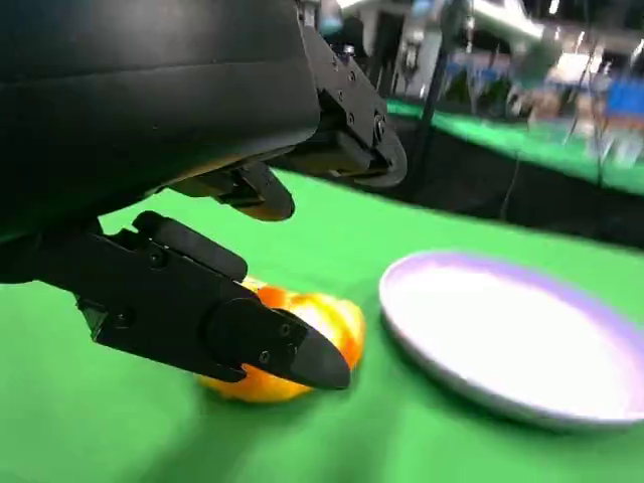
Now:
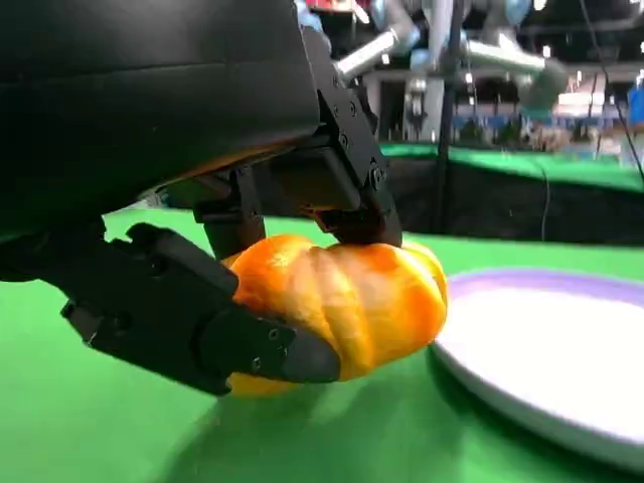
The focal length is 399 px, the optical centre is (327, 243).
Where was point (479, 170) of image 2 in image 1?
[457, 139]
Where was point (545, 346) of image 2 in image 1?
[467, 322]
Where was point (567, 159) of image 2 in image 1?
[540, 138]
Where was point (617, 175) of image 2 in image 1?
[578, 164]
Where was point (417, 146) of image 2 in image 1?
[404, 104]
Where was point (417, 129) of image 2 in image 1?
[407, 80]
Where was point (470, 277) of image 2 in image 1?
[423, 259]
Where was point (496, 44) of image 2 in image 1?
[501, 3]
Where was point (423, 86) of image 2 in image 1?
[420, 37]
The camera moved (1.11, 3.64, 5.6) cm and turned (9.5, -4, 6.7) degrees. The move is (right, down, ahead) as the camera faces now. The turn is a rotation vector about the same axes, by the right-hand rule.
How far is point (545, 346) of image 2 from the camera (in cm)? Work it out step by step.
In image 1: (467, 322)
Lens distortion: small
With the camera's turn undone = (467, 322) rotated by (-9.5, 4, -6.7) degrees = (519, 377)
Parallax in y = 377 - 346 = 31 px
Pixels from centre = 377 - 243 = 134 px
Depth = (focal length * move down - pixels from centre * move ahead) / parallax = (399 * 3.64 - 134 * 5.6) / 31 = (1452.36 - 750.4) / 31 = 701.96 / 31 = 22.6 cm
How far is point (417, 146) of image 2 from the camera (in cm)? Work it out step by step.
In image 1: (404, 104)
Lens distortion: small
With the camera's turn undone = (404, 104) rotated by (-9.5, 4, -6.7) degrees = (417, 164)
Parallax in y = 164 - 146 = 18 px
Pixels from centre = 164 - 243 = -79 px
Depth = (focal length * move down - pixels from centre * move ahead) / parallax = (399 * 3.64 - (-79) * 5.6) / 18 = (1452.36 - (-442.4)) / 18 = 1894.76 / 18 = 105.3 cm
